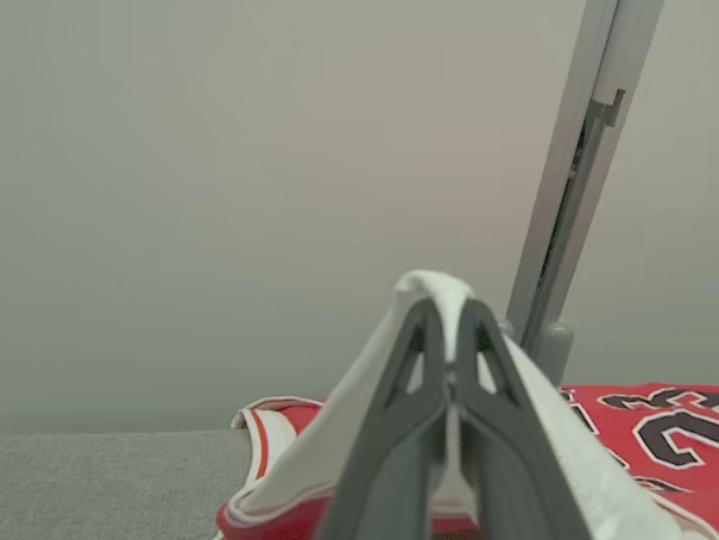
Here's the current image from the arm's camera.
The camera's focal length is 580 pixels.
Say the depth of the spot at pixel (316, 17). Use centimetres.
46.0
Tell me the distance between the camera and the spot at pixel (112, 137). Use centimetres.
49.9
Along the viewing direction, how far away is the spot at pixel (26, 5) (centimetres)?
44.9
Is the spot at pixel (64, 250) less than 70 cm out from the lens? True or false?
true
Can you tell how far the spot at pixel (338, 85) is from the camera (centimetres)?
48.6
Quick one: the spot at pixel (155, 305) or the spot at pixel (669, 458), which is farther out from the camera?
spot at pixel (155, 305)
